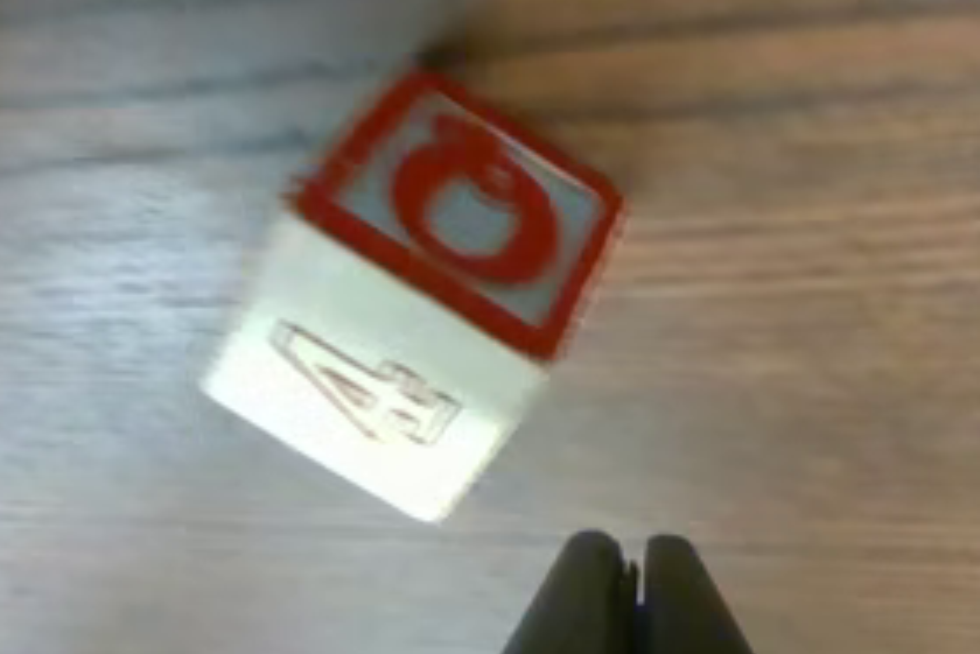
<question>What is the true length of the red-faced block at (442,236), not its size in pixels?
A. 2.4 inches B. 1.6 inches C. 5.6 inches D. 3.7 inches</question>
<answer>B</answer>
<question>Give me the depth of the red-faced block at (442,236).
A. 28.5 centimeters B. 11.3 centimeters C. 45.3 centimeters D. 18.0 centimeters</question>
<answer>B</answer>
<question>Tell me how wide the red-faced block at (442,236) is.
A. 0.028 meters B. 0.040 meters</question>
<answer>A</answer>
